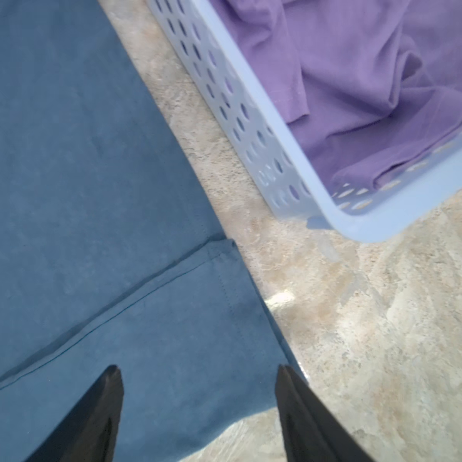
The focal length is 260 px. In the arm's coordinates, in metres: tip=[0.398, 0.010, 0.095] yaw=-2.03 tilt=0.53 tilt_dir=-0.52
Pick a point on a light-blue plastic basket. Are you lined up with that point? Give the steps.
Light-blue plastic basket: at (382, 212)
Where the gripper would land: (201, 321)
Error right in the picture ≈ 0.066 m
Error up in the picture ≈ 0.057 m
Picture right, in the arm's axes = (cos(yaw), sin(yaw)) = (cos(-2.03), sin(-2.03)) = (-0.443, -0.896)
Picture up, in the arm's axes = (-sin(yaw), cos(yaw)) = (0.896, -0.443)
Move = error right × picture right + error up × picture up = 0.066 × (-0.443, -0.896) + 0.057 × (0.896, -0.443) = (0.022, -0.084) m
New position = tip + move = (0.398, 0.010) + (0.022, -0.084) = (0.420, -0.074) m
Distance to move = √(0.022² + (-0.084)²) = 0.087 m
Lined up (within 0.02 m)? 0.087 ≥ 0.02, so no
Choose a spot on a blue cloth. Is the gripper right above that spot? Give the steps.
Blue cloth: at (46, 258)
Where the gripper would land: (201, 321)
Error right in the picture ≈ -0.103 m
Error up in the picture ≈ 0.038 m
Picture right, in the arm's axes = (cos(yaw), sin(yaw)) = (cos(-2.03), sin(-2.03)) = (-0.443, -0.896)
Picture up, in the arm's axes = (-sin(yaw), cos(yaw)) = (0.896, -0.443)
Move = error right × picture right + error up × picture up = -0.103 × (-0.443, -0.896) + 0.038 × (0.896, -0.443) = (0.080, 0.075) m
New position = tip + move = (0.398, 0.010) + (0.080, 0.075) = (0.478, 0.085) m
Distance to move = √(0.080² + 0.075²) = 0.110 m
Lined up (within 0.02 m)? 0.110 ≥ 0.02, so no
